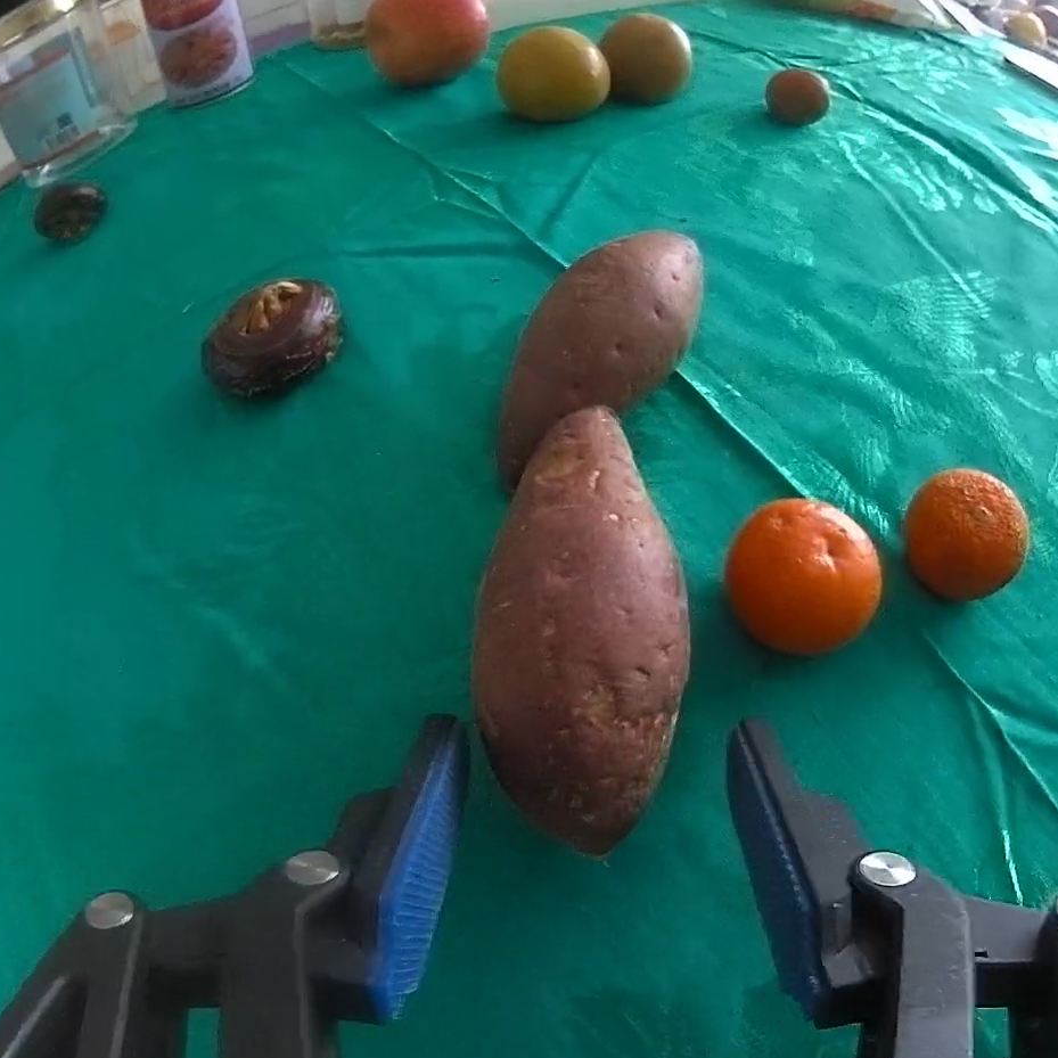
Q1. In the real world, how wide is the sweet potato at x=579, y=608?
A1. About 3.7 centimetres.

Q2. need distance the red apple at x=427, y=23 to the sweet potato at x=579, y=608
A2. About 32.1 centimetres.

